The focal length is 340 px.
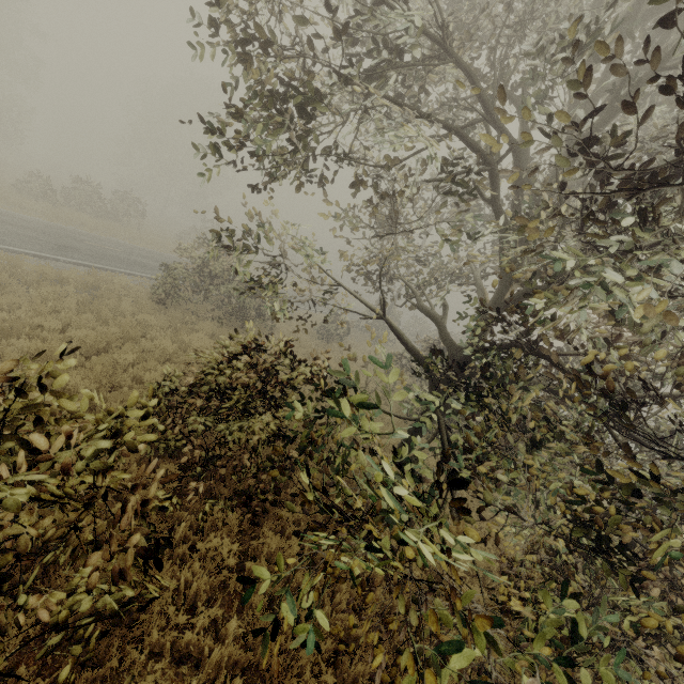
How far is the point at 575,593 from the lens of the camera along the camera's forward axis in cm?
295

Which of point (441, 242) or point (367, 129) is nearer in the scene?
point (441, 242)

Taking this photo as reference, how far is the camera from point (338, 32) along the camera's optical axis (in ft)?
13.6

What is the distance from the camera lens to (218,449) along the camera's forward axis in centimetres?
570

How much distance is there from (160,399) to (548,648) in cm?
406

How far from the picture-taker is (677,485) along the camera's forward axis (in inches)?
104

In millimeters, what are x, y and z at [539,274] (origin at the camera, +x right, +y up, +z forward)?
(3326, 1145, 5770)

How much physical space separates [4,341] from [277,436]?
624 cm

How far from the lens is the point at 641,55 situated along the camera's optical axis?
21.7ft

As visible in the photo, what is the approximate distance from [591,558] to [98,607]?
16.0 feet

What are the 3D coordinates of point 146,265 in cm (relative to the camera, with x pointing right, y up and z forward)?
(-1044, 409, 1831)

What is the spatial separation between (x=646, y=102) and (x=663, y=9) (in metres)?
1.67

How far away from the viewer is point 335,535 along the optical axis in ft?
11.3

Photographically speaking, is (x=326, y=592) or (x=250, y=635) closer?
(x=250, y=635)

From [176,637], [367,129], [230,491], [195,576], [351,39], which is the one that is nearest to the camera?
[176,637]

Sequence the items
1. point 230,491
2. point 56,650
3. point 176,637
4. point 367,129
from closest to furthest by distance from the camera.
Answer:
point 56,650
point 176,637
point 230,491
point 367,129

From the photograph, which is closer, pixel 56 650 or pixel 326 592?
pixel 56 650

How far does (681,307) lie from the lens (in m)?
3.81

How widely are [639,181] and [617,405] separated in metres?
1.91

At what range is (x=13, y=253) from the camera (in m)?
12.3

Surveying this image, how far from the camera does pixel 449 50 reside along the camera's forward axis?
15.9 feet
